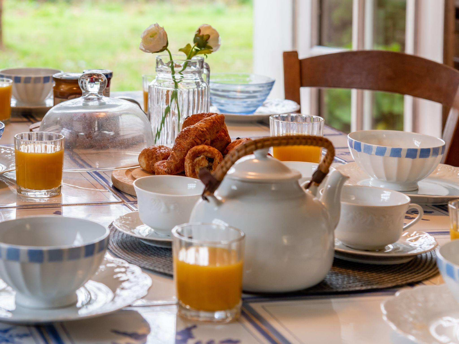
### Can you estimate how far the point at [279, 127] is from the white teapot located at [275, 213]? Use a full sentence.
Going straight from the white teapot located at [275, 213] to the point at [279, 127] covers 572 mm.

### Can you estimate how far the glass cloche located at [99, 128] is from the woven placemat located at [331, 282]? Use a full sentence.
Going straight from the woven placemat located at [331, 282] to the glass cloche located at [99, 128] covers 655 mm.

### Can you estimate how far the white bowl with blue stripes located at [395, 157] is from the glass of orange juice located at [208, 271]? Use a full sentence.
Going straight from the glass of orange juice located at [208, 271] to the white bowl with blue stripes located at [395, 157] covers 502 mm.

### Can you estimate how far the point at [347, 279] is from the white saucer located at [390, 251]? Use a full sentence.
Going straight from the white saucer located at [390, 251] to the point at [347, 279] covers 90 mm.

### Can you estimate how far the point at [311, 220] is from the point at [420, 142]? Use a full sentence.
Going straight from the point at [420, 142] to the point at [311, 220] covers 499 mm.

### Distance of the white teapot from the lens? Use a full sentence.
The camera is separated from the white teapot by 1005 mm.

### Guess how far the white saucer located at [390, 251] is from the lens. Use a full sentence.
From the lens, the white saucer located at [390, 251] is about 1141 mm away.

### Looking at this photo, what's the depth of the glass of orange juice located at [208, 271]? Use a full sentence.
The distance from the camera to the glass of orange juice located at [208, 271] is 952 mm.

